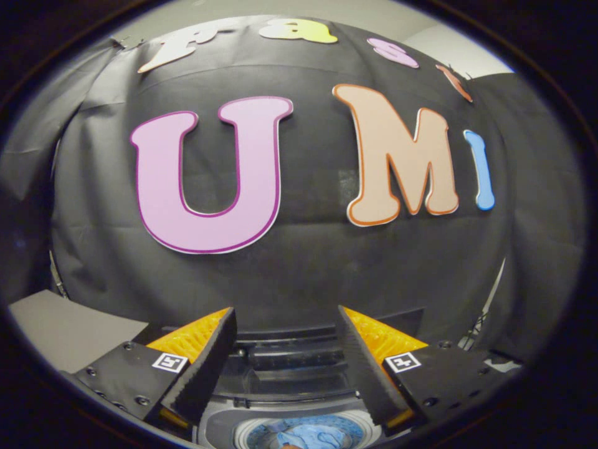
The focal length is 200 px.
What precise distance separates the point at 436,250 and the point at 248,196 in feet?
1.318

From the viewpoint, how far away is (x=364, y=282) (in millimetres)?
351

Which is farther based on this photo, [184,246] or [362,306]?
[362,306]

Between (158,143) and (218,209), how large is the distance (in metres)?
0.194

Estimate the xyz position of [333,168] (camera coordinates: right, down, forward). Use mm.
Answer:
(57, -106, 319)

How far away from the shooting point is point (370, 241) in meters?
0.343

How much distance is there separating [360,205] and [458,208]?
0.279 m

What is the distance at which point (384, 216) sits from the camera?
33.6 centimetres

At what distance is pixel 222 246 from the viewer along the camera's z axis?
1.024ft

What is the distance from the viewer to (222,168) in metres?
0.303

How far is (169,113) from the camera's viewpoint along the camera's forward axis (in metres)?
0.277

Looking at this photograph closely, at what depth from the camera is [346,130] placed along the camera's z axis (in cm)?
31.6

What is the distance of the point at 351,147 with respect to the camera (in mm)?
320

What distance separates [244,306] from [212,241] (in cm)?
14.5

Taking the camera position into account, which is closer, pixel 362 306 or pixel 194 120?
pixel 194 120

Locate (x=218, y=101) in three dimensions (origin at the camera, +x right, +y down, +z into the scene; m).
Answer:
(-0.143, -0.260, 0.286)
